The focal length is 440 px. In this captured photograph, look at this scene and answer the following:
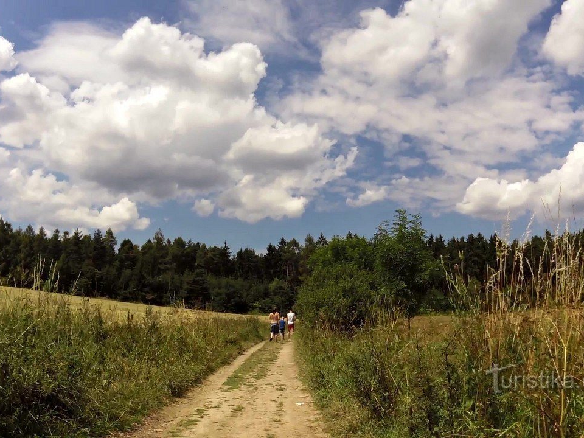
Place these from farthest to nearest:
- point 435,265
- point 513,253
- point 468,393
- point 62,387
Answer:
point 435,265, point 62,387, point 513,253, point 468,393

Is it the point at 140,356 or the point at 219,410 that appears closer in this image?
the point at 219,410

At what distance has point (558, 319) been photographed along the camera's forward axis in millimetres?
3531

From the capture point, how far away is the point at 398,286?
65.3 ft

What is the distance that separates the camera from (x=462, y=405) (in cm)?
397

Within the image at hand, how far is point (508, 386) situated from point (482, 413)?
1.28 ft

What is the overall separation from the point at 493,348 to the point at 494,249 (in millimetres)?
1013

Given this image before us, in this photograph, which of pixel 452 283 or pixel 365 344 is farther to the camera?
pixel 365 344

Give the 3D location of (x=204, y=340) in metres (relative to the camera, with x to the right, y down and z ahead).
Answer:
(-2.82, 3.90, 14.19)

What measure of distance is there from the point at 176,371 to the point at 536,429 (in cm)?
802

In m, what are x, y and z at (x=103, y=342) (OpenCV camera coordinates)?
(-4.32, 2.85, 10.14)

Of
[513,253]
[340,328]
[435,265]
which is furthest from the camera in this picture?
[435,265]

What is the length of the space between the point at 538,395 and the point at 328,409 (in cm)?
505

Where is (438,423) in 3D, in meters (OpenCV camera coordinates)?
(1.50, 2.09, 4.56)

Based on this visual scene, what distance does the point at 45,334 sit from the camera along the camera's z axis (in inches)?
275

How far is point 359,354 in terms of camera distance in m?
7.04

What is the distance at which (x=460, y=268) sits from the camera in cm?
462

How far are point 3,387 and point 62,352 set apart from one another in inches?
61.1

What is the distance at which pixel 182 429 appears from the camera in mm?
6772

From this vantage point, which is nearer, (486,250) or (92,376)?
(92,376)

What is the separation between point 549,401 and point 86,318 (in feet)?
30.6

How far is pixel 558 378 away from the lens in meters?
3.09

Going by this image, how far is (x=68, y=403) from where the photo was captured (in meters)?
6.22
